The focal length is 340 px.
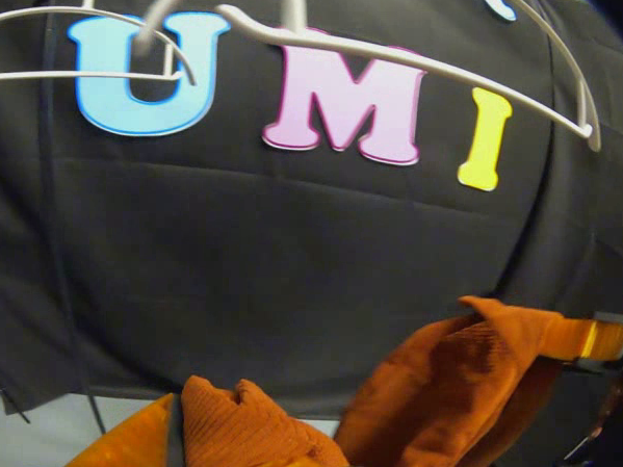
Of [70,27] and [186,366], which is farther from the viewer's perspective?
[186,366]

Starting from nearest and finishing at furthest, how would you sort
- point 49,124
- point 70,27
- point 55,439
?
point 49,124 → point 70,27 → point 55,439

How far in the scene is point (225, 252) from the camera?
2.361 ft

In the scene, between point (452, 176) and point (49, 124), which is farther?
point (452, 176)

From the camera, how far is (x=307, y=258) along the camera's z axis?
76.3cm

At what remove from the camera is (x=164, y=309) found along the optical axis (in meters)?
0.764

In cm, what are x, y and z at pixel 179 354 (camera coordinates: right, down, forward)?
(-35.9, 40.2, 84.7)

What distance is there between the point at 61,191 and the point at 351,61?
0.702 metres

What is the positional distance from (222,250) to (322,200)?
0.254m

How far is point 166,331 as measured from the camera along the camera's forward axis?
0.799 meters

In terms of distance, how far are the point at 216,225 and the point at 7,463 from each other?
1201 mm

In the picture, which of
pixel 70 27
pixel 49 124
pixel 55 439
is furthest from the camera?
pixel 55 439

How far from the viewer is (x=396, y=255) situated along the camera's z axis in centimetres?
80.2

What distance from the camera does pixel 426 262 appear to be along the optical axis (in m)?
0.825

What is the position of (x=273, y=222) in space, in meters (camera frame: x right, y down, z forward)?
(-0.081, -0.027, 0.706)

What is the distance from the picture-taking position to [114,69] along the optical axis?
488mm

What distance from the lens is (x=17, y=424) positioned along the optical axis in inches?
25.65

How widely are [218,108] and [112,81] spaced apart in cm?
22.3

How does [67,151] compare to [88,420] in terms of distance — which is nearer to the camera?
[67,151]

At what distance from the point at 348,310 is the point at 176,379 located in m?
0.595

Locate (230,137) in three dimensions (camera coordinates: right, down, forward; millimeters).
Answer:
(-147, -211, 606)

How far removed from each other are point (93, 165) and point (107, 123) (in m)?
0.114

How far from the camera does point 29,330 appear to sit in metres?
0.725
